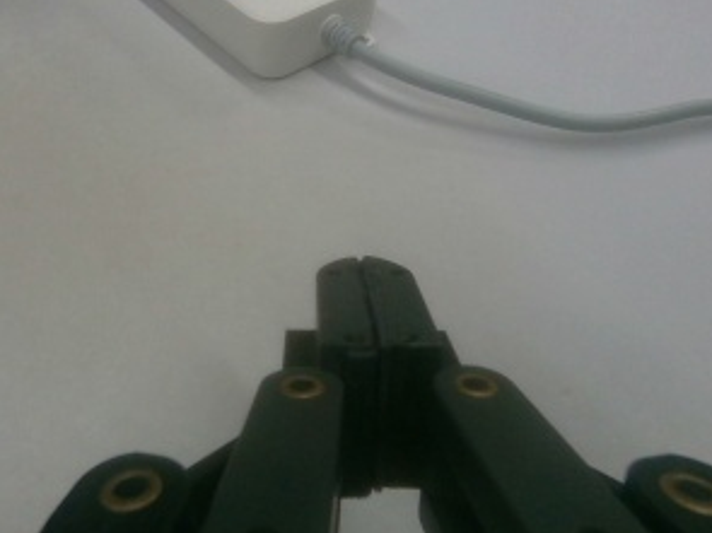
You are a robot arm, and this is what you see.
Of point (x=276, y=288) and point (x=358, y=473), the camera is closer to point (x=358, y=473).
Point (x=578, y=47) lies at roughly 276 mm from the camera.
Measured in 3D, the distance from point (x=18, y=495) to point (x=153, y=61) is 186 mm.
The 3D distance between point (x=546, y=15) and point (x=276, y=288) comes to 222 mm.
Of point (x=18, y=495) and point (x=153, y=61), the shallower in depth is point (x=18, y=495).
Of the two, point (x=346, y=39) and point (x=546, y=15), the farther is point (x=546, y=15).
